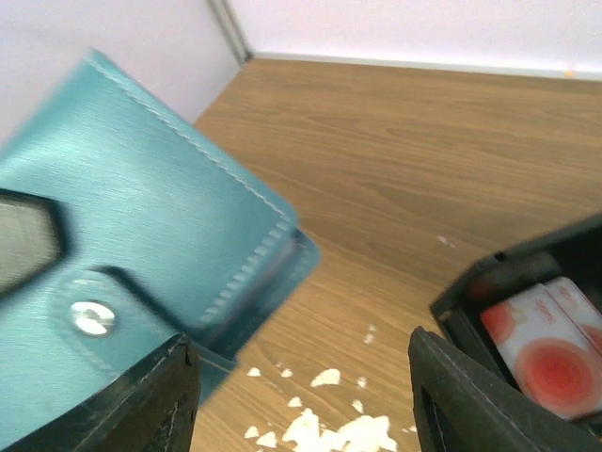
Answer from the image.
1. Pixel [379, 307] is less than 7 inches from camera, true?
no
2. Pixel [383, 288] or pixel [111, 177]: which one is nearer the camera?
pixel [111, 177]
3. Tell which is farther away: pixel [112, 321] or pixel [330, 137].
pixel [330, 137]
4. If I'm looking through this camera, how far away is pixel [286, 145]? Answer in inches. Roughly is fine. Don't use digits.
twenty-one inches
5. What depth would a depth sensor at the camera report for pixel [324, 400]? Answer in inches. Roughly is fine. Don't use digits.
thirteen inches
